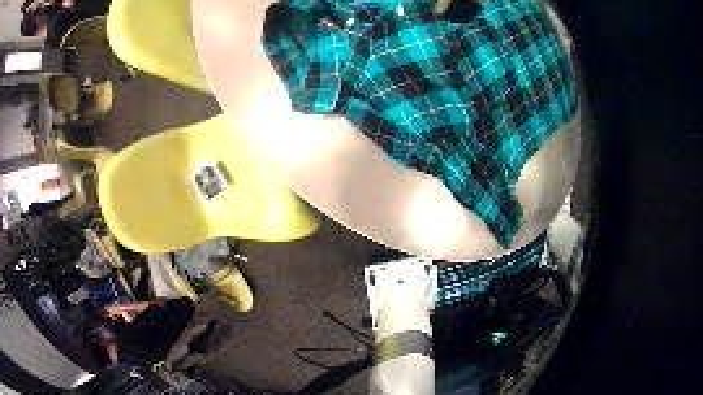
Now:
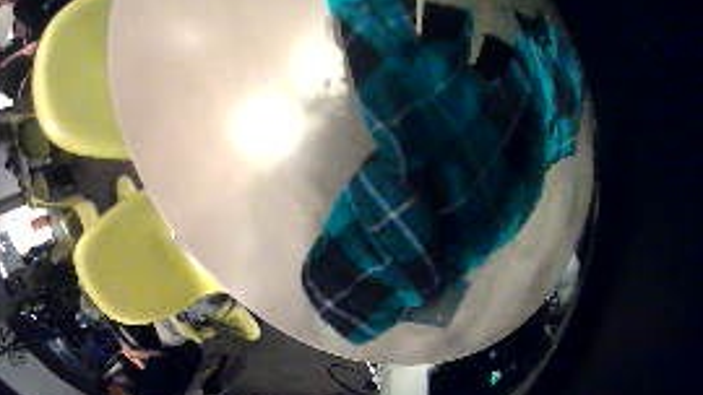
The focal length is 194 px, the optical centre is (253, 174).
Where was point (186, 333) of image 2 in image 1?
[182, 288]
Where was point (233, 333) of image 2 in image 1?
[226, 301]
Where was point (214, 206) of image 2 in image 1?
[258, 81]
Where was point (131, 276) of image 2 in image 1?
[148, 205]
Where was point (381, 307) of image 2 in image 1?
moved
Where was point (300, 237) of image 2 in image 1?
hidden
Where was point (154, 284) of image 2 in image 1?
[168, 217]
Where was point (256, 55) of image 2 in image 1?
hidden
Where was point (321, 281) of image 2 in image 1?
moved
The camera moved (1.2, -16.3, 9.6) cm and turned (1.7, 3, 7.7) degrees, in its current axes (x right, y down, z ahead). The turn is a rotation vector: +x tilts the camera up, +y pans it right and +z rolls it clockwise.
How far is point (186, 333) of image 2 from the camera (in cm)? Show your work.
Same point in image 1: (182, 288)
Lens distortion: too large to triangulate
Depth by eye ≈ 96.4 cm
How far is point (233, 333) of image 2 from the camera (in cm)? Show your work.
Same point in image 1: (226, 301)
Lens distortion: too large to triangulate
Depth by eye ≈ 128.5 cm
